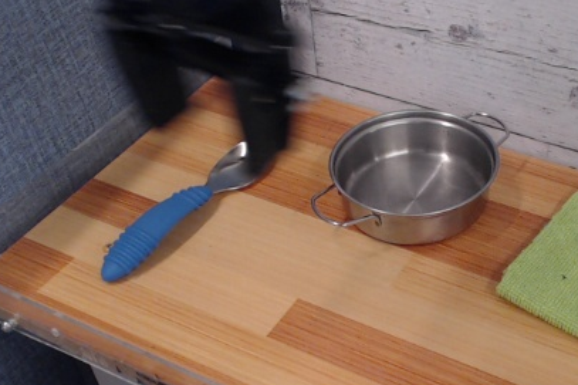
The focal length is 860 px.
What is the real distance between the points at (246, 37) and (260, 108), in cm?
2.6
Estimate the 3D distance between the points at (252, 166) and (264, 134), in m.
0.022
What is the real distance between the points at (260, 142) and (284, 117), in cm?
2.2
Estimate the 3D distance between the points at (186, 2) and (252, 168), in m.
0.070
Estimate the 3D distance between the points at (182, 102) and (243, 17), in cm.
8.0
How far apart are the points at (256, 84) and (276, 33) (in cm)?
2.0
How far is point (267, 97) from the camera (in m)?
0.321
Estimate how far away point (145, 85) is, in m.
0.360
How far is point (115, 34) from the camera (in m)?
0.343
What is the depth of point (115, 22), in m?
0.342
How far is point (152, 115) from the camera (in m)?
0.370
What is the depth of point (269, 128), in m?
0.330
